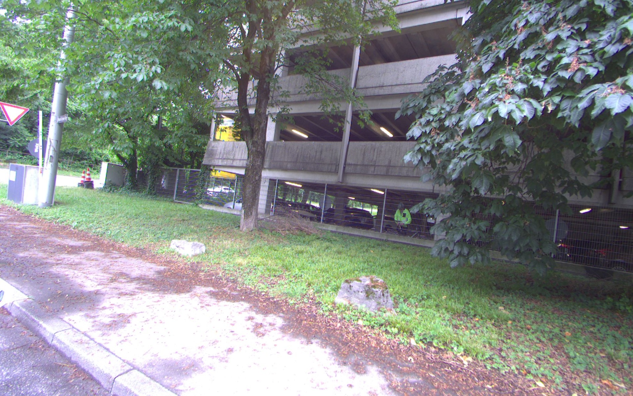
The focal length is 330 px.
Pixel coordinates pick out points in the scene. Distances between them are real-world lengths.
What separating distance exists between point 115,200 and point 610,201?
17652 mm

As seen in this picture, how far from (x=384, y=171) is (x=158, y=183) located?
1390cm

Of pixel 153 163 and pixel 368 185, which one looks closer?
pixel 368 185

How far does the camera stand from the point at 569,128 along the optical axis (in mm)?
2660

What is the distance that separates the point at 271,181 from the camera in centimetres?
1480

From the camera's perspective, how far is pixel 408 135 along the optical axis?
4.39m

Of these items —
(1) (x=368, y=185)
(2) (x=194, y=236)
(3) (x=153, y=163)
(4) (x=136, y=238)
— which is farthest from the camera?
(3) (x=153, y=163)

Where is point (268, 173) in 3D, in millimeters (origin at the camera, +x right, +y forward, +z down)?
(-2233, 14708, -1469)

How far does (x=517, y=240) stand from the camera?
4258 mm

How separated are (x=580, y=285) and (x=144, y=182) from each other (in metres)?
22.8

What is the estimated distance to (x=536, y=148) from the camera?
3919 mm

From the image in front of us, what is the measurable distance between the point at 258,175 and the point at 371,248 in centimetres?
357

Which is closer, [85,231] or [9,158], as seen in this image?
[85,231]

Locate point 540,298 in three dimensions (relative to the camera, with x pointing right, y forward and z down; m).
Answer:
(3.64, 5.32, 1.45)

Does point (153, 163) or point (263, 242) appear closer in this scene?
point (263, 242)

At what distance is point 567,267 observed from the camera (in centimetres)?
870

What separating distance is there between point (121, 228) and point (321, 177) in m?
7.37

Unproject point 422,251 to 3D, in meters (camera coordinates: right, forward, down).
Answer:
(2.97, 9.24, 1.22)

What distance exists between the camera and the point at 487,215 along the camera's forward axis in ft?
16.1

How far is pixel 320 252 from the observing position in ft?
23.6

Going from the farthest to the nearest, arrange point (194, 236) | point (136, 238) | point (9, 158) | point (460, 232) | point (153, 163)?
1. point (9, 158)
2. point (153, 163)
3. point (194, 236)
4. point (136, 238)
5. point (460, 232)

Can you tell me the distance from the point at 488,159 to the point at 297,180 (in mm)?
10868

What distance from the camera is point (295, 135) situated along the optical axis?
64.6ft
